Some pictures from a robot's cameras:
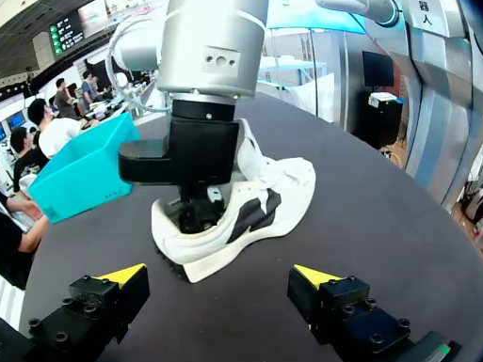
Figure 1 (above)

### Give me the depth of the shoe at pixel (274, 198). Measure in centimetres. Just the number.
27.9

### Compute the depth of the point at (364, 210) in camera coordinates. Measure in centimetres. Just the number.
31.0

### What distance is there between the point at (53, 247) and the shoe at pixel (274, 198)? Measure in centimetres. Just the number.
53.2

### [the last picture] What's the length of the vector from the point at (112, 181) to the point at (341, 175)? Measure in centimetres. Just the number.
52.2

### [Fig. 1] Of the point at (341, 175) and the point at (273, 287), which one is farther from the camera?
point at (341, 175)

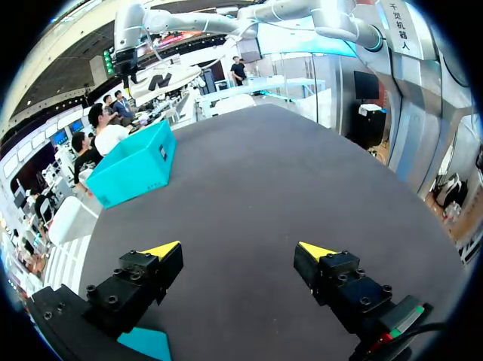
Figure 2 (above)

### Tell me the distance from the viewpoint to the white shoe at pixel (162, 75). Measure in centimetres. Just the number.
42.4

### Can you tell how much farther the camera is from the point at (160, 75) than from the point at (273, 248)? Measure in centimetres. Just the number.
16.8

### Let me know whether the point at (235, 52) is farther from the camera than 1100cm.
No.

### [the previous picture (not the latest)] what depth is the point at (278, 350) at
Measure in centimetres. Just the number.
16.3

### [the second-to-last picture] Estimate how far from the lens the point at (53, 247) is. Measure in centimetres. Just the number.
30.8

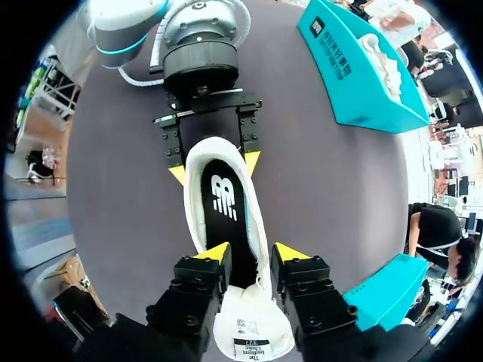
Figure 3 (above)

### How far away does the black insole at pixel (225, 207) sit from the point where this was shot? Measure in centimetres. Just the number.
20.0

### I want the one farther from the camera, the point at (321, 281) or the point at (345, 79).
point at (345, 79)

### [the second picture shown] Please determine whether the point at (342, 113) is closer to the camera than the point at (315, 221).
No.

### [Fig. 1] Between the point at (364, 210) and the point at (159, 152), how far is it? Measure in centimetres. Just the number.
33.8

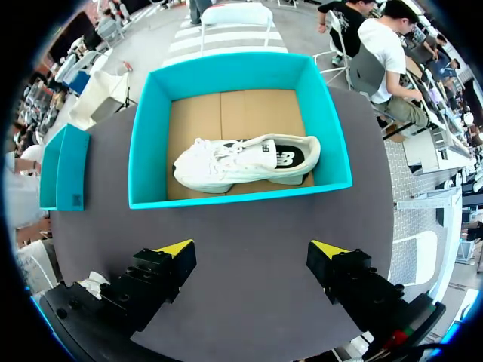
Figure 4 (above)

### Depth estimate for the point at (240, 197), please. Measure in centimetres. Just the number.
21.4

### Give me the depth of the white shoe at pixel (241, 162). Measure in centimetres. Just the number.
26.2

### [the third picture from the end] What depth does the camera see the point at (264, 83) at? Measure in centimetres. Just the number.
183.6

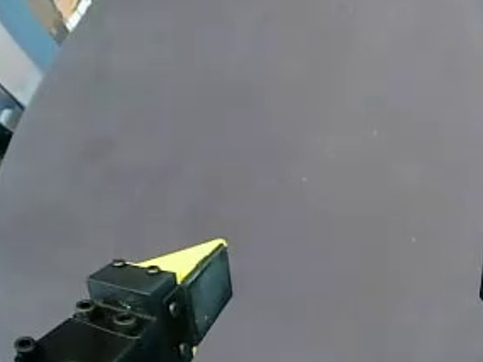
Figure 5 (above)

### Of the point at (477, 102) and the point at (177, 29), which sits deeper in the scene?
point at (177, 29)

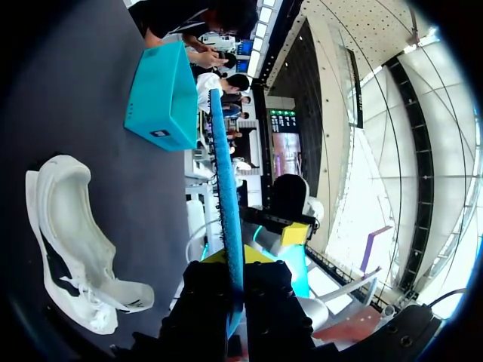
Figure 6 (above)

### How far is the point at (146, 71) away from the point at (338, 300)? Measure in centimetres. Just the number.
375.1

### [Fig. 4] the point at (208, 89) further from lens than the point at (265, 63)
Yes.

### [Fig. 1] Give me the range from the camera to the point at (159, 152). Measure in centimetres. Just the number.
17.0

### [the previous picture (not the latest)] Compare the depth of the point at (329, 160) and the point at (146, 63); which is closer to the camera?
point at (329, 160)

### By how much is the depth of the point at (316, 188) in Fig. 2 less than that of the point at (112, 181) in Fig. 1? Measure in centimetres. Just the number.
6.4

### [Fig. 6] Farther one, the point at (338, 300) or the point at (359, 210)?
point at (359, 210)

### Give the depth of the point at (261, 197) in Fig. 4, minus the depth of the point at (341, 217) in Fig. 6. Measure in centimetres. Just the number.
-473.6

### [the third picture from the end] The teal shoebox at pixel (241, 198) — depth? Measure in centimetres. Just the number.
21.4

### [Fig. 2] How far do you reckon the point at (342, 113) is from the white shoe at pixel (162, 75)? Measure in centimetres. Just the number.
186.2

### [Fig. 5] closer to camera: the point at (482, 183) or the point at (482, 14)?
point at (482, 183)

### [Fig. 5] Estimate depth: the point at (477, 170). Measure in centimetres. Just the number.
31.4

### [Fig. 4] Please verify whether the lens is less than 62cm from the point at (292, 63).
Yes.

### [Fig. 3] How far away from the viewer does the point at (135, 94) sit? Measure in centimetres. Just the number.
21.1

